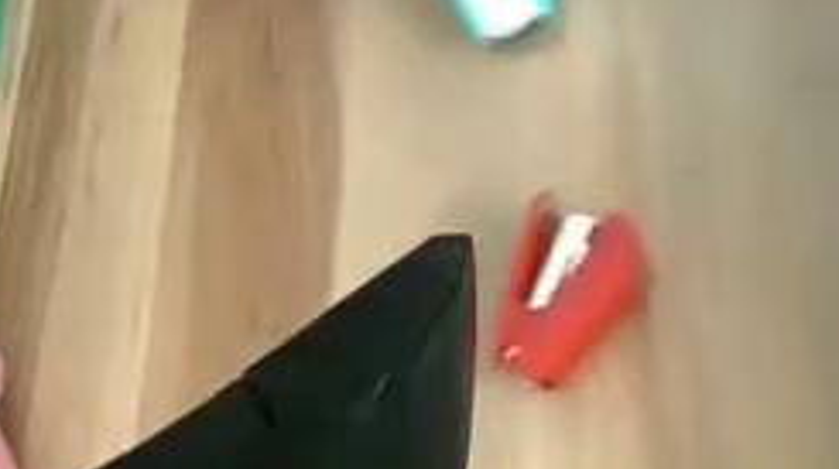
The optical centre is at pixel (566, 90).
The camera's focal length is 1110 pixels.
Q1. Report x, y, z in cm for the small red stapler, relative to the camera, with axes x right, y down, z forward.
A1. -0.3, 4.4, 23.4

